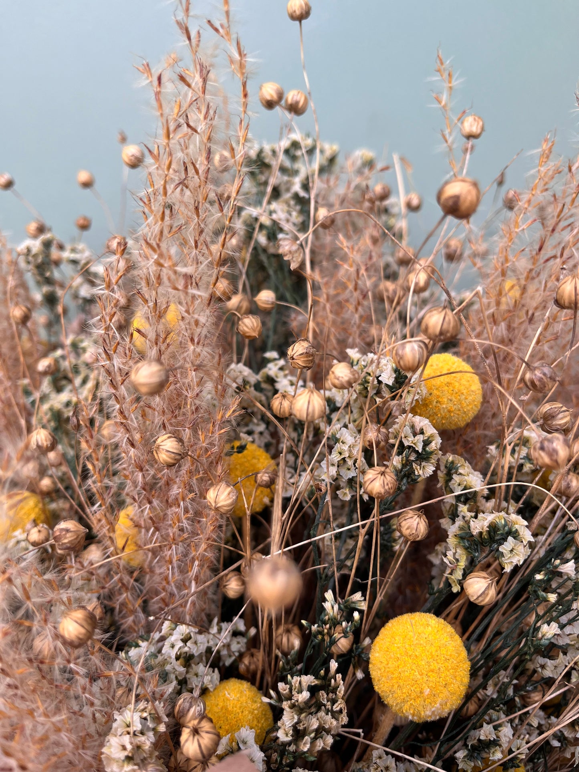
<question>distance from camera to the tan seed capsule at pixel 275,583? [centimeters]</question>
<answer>approximately 10.9 cm</answer>
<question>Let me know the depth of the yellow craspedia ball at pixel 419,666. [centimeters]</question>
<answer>approximately 13.2 cm</answer>
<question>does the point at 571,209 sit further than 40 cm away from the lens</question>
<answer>no</answer>
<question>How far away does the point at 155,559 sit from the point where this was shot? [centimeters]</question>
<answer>approximately 15.9 cm</answer>
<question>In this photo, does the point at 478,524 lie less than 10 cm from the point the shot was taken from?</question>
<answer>no</answer>
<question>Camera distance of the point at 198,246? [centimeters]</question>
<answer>approximately 13.7 cm</answer>
